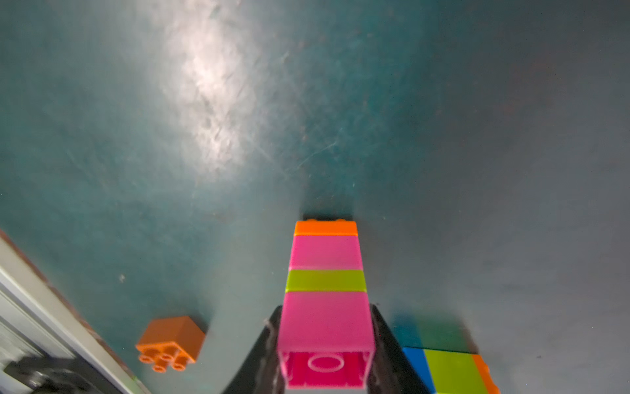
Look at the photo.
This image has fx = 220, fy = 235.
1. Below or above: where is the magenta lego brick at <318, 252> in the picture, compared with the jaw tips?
In the picture, the magenta lego brick at <318, 252> is above the jaw tips.
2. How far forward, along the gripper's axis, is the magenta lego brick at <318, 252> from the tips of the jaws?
Around 0.6 inches to go.
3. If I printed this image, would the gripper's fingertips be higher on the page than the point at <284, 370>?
Yes.
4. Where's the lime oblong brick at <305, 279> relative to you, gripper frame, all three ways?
0.3 inches left, 0.8 inches up and 0.1 inches forward to get there.
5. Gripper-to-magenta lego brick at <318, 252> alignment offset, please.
Move the gripper 0.1 inches left and 0.8 inches up.
